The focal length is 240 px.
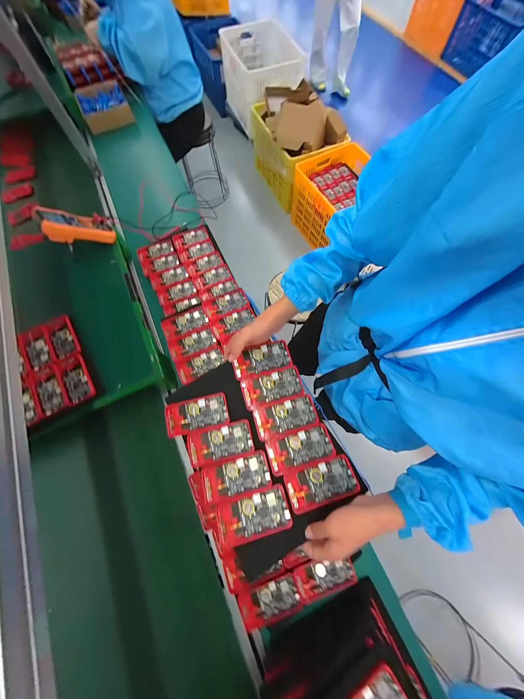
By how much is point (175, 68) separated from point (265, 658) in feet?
6.671

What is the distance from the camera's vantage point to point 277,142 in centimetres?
154.0

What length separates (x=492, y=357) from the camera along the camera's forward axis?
21.0 cm

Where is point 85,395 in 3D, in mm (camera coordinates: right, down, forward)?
(-416, 109, 571)

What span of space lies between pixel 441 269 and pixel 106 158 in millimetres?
1398

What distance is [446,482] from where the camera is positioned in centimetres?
35.2

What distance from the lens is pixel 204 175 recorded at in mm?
1799

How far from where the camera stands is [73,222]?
644 mm

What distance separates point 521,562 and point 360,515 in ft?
6.186

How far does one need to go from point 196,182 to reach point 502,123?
2.088m

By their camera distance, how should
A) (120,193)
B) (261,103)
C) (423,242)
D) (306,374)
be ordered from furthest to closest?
1. (261,103)
2. (120,193)
3. (306,374)
4. (423,242)

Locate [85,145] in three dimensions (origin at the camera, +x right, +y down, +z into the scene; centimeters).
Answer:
(-64.9, -74.9, 89.0)

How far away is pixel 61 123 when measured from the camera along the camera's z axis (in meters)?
0.819

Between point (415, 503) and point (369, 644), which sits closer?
point (415, 503)

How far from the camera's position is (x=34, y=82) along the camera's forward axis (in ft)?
2.303

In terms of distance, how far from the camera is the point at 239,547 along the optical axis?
0.390m

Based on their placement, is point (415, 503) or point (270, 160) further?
point (270, 160)

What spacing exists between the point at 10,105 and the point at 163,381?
1.220 metres

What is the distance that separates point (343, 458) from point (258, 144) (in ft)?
6.296

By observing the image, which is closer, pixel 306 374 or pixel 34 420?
pixel 34 420

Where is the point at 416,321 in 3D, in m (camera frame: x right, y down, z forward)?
(0.162, -0.029, 0.253)

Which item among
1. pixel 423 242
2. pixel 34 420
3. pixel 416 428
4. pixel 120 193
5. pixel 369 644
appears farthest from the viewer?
pixel 120 193

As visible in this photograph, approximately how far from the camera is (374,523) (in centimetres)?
34.0
